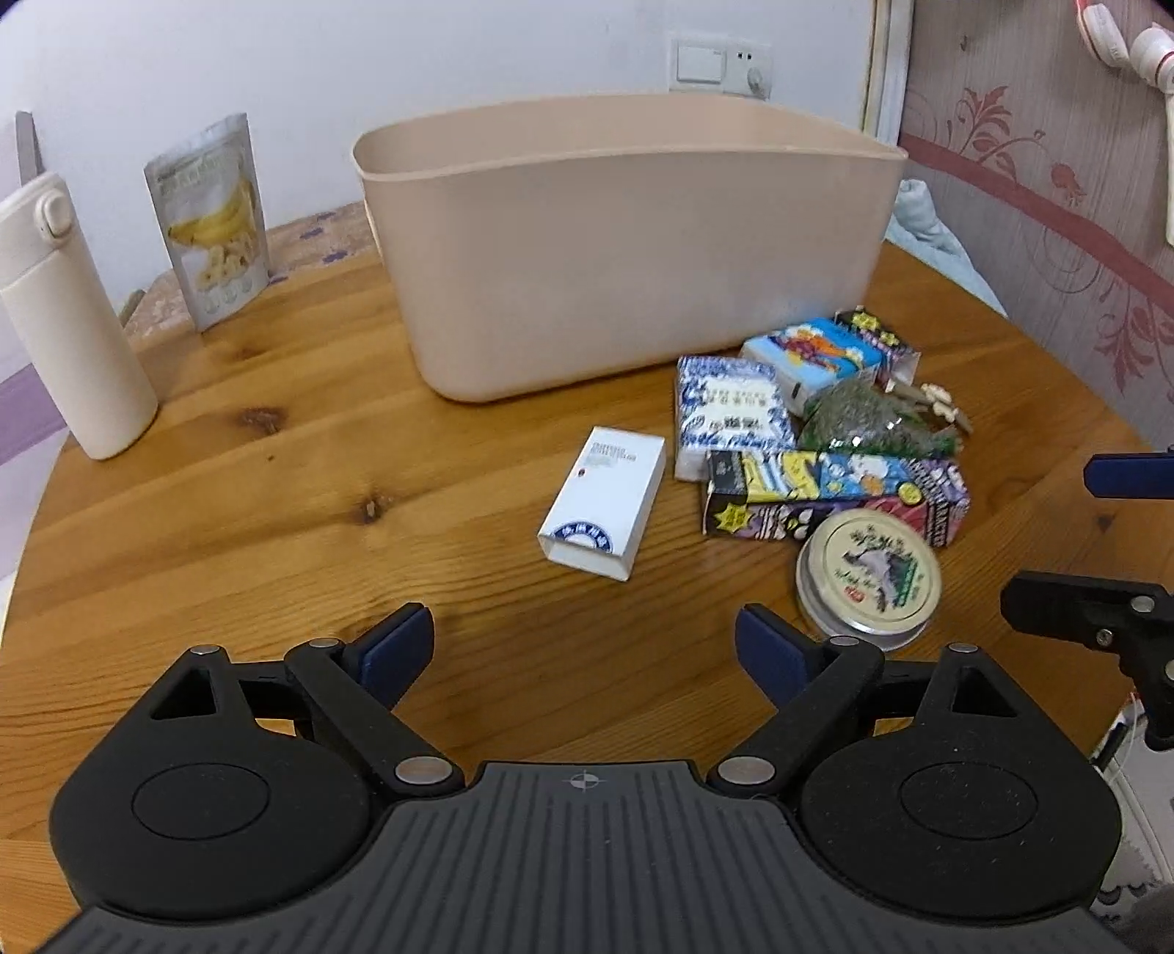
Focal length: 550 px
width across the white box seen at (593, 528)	34 millimetres
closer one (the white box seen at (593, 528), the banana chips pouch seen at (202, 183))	the white box
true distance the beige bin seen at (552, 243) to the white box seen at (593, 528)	110 millimetres
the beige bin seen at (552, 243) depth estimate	199 millimetres
